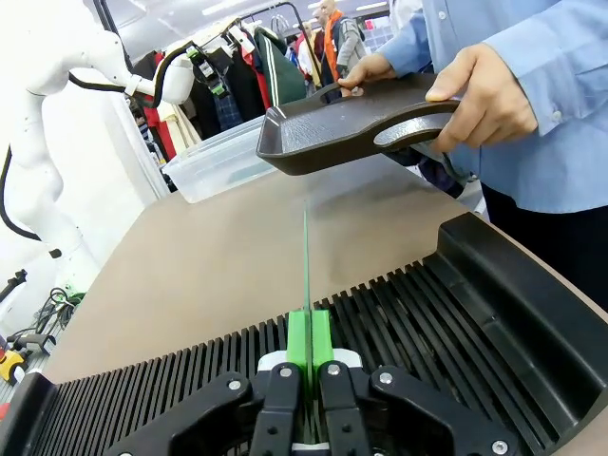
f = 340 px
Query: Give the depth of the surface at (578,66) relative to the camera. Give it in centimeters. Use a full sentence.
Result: The surface at (578,66) lies at roughly 19.6 cm from the camera.
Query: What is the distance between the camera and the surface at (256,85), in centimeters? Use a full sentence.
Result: Looking through the camera, the surface at (256,85) is about 172.1 cm away.
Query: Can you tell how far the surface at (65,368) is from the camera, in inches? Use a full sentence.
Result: The surface at (65,368) sits 13.3 in from the camera.
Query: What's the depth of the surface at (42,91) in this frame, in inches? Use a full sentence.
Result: The camera is separated from the surface at (42,91) by 25.6 in.
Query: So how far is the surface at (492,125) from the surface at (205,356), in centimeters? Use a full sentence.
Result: The distance separating the surface at (492,125) and the surface at (205,356) is roughly 30.1 cm.
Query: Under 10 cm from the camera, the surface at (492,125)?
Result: No.
